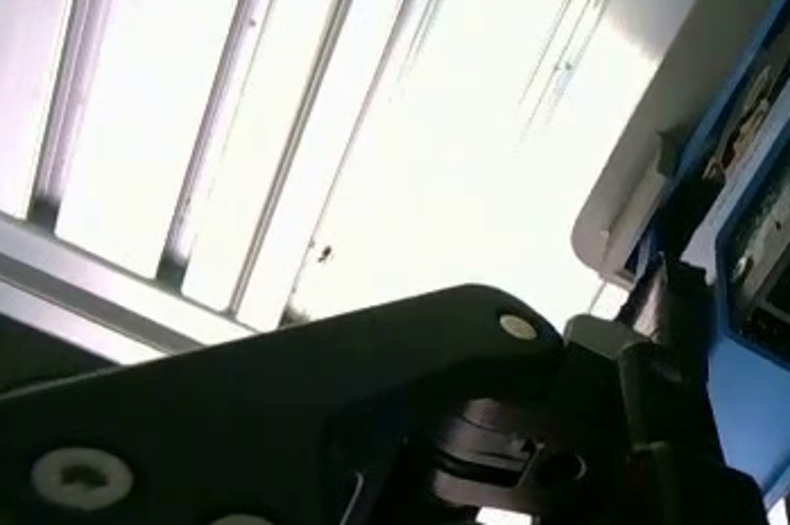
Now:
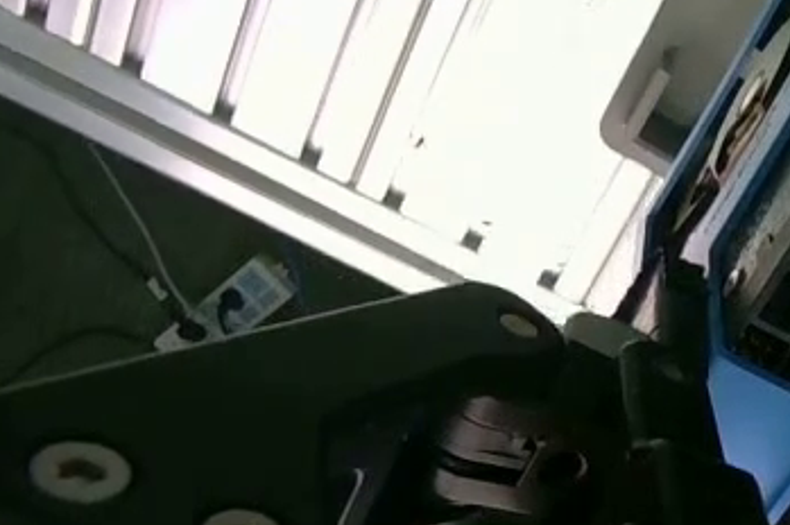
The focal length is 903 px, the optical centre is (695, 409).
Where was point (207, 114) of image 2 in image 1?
[20, 219]
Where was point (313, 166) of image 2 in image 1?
[175, 288]
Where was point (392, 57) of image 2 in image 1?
[276, 144]
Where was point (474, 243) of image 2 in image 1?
hidden
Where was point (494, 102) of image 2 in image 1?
[423, 205]
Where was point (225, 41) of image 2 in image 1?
[36, 122]
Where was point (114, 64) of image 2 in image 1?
out of view
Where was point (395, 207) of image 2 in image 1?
hidden
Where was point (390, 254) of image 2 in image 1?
hidden
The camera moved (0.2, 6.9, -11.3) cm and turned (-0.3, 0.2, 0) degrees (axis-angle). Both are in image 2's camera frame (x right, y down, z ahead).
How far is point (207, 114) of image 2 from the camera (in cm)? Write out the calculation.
In image 1: (20, 219)
Lens distortion: too large to triangulate
Depth by eye ≈ 38.9 cm
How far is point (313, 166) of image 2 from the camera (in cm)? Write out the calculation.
In image 1: (175, 288)
Lens distortion: small
Corrected for the turn = (175, 288) rotated by (0.3, -0.2, 0) degrees = (170, 283)
Parallax in x = 170 − 313 = -143 px
Pixels from centre = 170 − 695 = -525 px
Depth = (focal length × move right − pixels from centre × move ahead) ÷ parallax = (903 × 0.2 − (-525) × (-11.3)) ÷ (-143) = (180.6 − 5932.5) ÷ (-143) = -5751.9 ÷ (-143) = 40.2 cm
